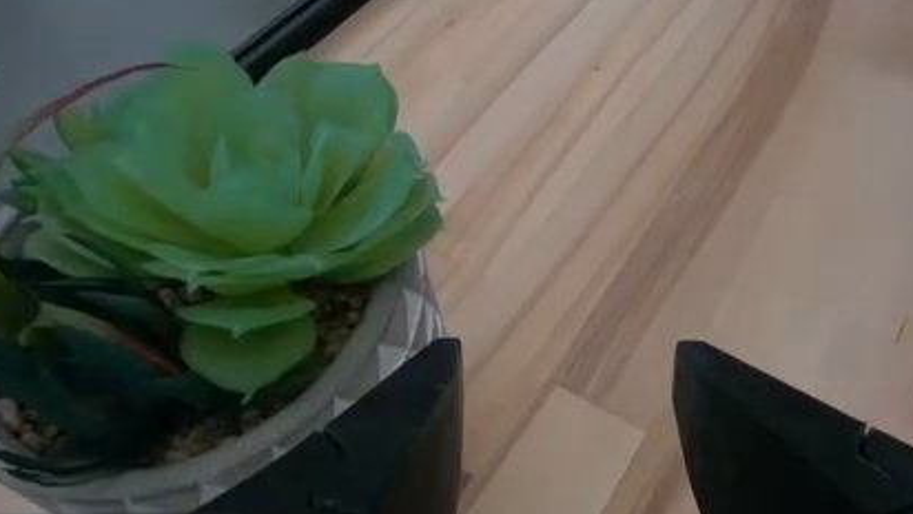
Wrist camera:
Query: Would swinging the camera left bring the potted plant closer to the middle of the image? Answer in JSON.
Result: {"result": "yes"}
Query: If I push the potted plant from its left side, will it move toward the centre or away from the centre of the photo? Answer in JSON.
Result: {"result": "toward the centre"}
